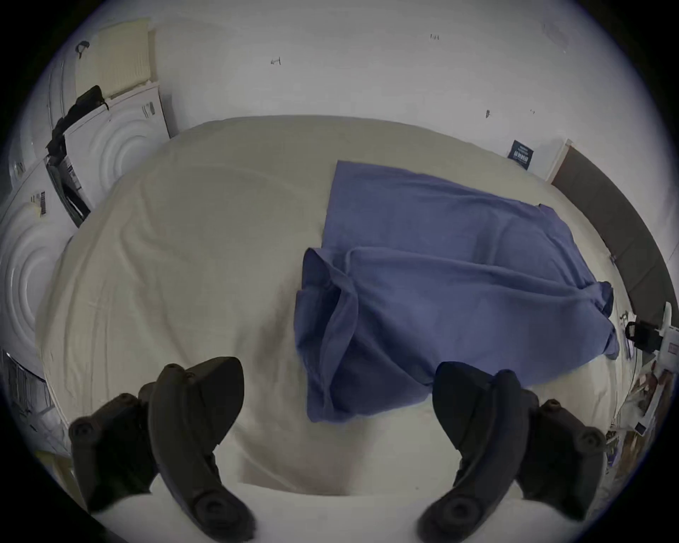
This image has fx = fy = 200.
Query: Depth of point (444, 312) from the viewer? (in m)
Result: The camera is 0.171 m from point (444, 312).
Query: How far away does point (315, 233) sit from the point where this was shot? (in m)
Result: Its depth is about 0.213 m.
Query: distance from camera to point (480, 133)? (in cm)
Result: Its depth is about 65.4 cm.
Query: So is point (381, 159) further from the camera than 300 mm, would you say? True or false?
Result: True
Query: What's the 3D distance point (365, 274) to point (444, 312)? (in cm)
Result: That's roughly 8.4 cm.
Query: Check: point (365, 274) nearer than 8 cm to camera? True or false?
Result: False
